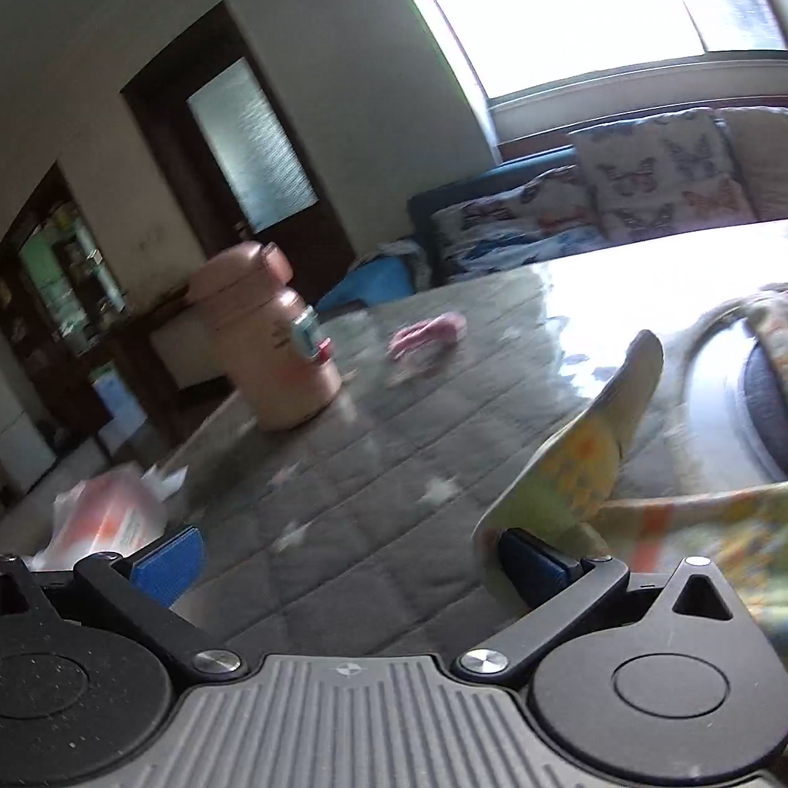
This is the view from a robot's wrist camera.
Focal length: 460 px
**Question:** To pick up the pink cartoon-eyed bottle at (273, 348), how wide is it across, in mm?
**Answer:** I'd say 88 mm.

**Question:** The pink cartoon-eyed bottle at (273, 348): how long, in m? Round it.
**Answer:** 0.15 m end to end.

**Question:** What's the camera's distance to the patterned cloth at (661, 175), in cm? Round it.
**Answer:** Around 113 cm.

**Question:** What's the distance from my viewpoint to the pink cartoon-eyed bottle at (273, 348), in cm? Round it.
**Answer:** Roughly 35 cm from the viewpoint.

